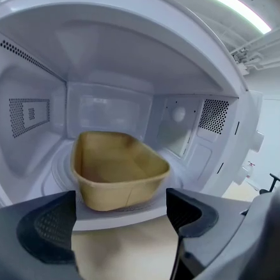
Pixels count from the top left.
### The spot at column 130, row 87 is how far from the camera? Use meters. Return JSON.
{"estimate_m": 0.270}

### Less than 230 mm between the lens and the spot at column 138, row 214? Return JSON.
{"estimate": true}

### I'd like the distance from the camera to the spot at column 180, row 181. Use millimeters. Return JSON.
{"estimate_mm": 184}

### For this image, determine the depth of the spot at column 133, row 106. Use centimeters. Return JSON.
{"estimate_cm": 32.3}

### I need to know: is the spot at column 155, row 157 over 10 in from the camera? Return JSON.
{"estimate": false}

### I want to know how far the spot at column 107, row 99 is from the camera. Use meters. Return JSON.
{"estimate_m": 0.280}

